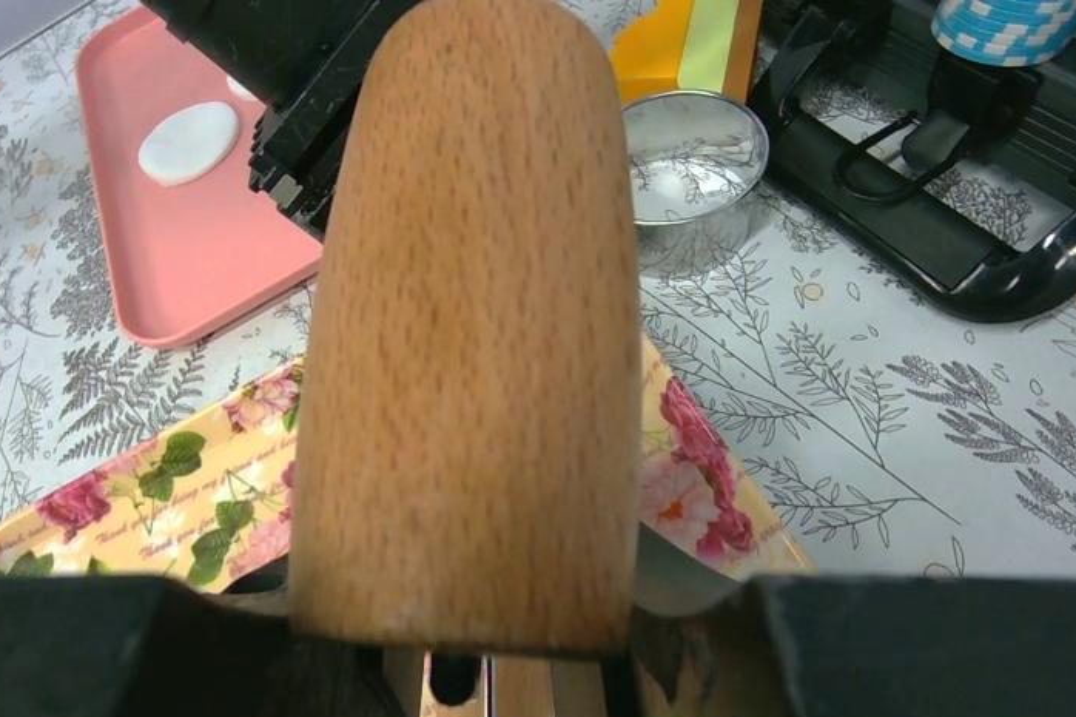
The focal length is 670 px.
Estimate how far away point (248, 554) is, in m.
0.257
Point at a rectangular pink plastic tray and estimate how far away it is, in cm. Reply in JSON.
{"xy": [205, 253], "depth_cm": 34.4}
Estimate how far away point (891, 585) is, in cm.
3.4
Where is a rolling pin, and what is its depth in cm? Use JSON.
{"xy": [469, 458], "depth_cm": 5.5}
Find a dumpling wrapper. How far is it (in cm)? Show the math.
Pixel: (193, 138)
Edges: (141, 167), (237, 119)
Size in the image = √((237 - 141)² + (167 - 119)²) = 107 px
Actual size ≈ 6.3 cm
Distance = focal length · actual size / size in the image = 670 · 6.3 / 107 = 39.4 cm
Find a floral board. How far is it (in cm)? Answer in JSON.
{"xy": [174, 512], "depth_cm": 27.5}
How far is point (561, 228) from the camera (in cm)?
6.4
